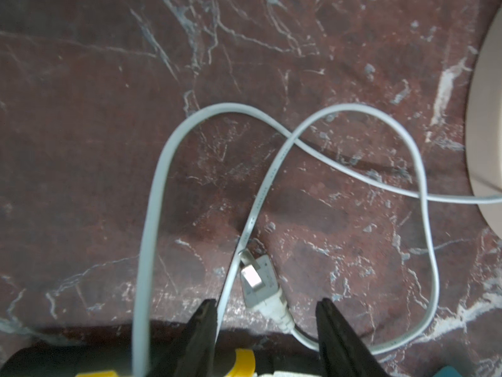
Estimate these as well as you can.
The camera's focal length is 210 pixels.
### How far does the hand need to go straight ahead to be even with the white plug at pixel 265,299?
About 0.008 metres

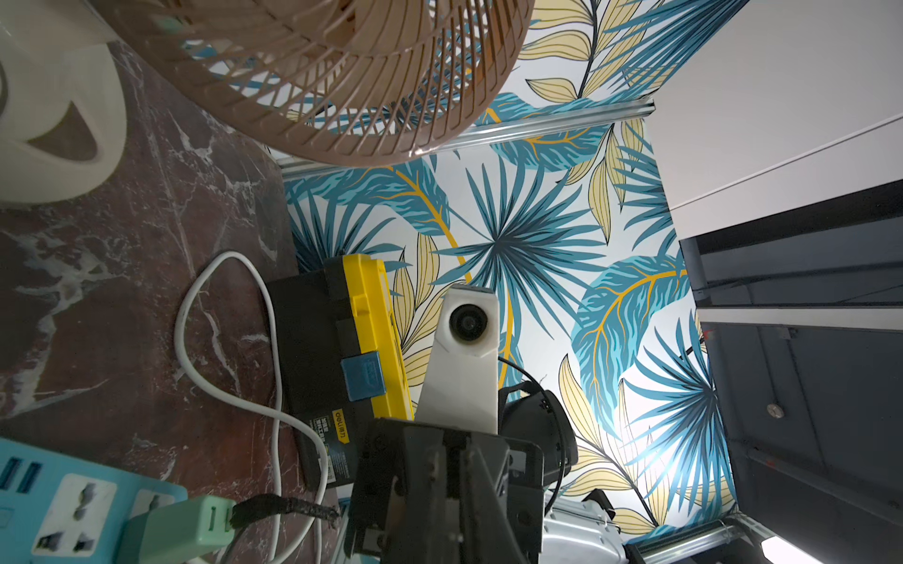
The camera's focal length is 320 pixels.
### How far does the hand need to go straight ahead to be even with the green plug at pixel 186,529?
About 0.046 metres

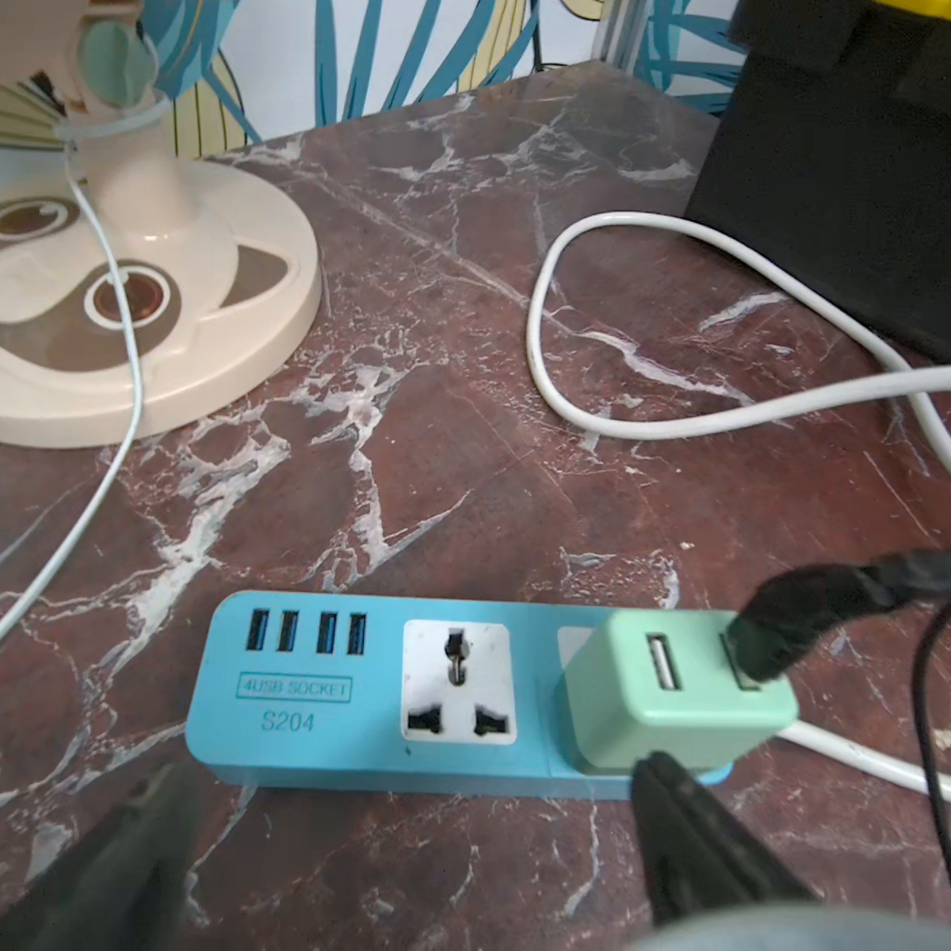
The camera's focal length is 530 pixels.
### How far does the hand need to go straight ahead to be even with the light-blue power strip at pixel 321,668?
About 0.058 metres

